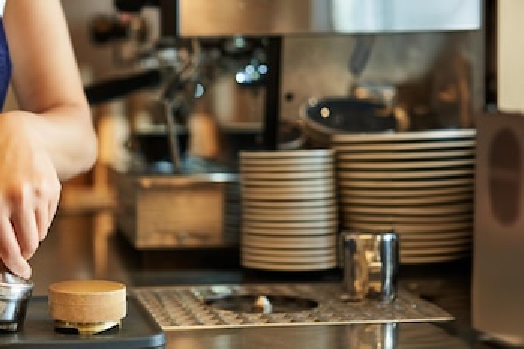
estimated depth of the metal drip tray grate (m): 1.90
more distant: the white plate stack at pixel (410, 190) or the black rubber tamping mat: white plate stack
range delta the point at (455, 115) minus the point at (41, 205) (m): 0.68
measured depth of the point at (497, 125) (m): 1.65
dist the point at (41, 205) to the black rubber tamping mat at pixel (75, 343) (m): 0.14
range to the point at (41, 175) (m): 1.65
